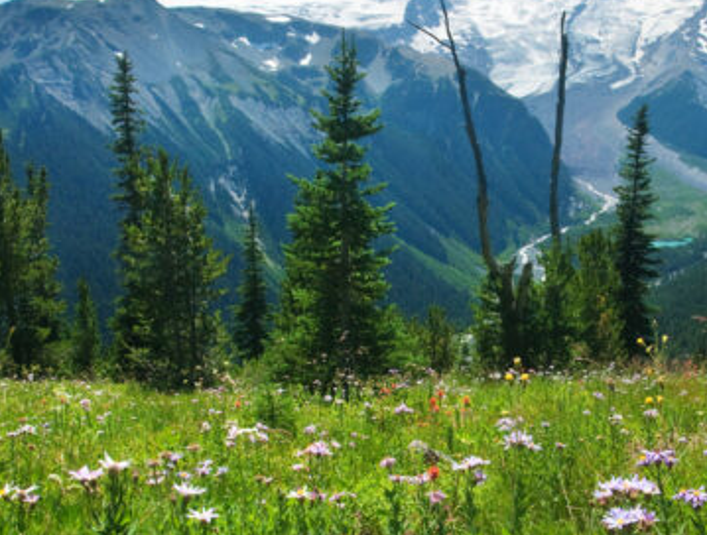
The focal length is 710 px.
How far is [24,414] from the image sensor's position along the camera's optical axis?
305 inches

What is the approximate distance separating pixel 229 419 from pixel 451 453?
269 centimetres

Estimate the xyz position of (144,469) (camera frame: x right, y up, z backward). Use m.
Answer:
(-1.40, -1.40, -4.97)

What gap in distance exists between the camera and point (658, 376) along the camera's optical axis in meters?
8.40

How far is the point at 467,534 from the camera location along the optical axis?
10.6 ft

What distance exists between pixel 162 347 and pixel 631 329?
28.0 m

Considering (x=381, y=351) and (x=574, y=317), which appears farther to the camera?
(x=574, y=317)

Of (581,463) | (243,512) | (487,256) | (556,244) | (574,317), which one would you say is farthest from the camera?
(574,317)

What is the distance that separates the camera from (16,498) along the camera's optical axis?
3.14 metres

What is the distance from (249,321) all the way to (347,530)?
192ft

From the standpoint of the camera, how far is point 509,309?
77.9ft

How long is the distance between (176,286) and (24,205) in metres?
13.8

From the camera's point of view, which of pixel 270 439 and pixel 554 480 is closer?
pixel 554 480

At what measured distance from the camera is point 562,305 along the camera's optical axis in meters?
35.1

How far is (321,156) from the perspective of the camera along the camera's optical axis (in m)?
29.7

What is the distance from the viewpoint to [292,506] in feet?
12.3

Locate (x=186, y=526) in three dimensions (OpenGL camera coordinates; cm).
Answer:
(-84, -134, -366)

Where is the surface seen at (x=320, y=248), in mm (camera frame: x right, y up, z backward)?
(-1151, 602, -28826)

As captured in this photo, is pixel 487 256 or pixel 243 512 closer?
pixel 243 512

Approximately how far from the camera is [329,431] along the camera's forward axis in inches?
261

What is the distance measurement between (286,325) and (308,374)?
755 inches

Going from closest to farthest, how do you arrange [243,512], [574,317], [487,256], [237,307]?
[243,512] → [487,256] → [574,317] → [237,307]

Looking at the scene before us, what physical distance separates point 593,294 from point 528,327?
792cm
